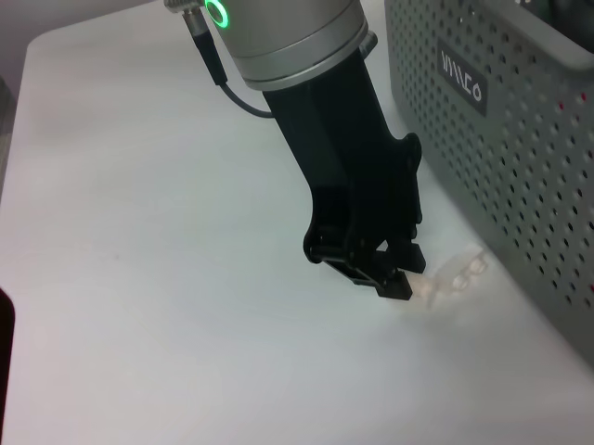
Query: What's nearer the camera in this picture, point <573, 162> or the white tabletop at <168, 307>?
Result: Point <573, 162>.
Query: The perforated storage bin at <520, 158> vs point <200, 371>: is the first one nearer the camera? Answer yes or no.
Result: Yes.
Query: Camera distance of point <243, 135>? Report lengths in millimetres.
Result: Approx. 468 mm.
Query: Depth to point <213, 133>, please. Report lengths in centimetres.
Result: Approx. 47.7 cm.
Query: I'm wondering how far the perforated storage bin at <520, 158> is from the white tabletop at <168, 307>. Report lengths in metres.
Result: Approx. 0.225 m.
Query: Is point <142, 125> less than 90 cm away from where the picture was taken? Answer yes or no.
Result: Yes.
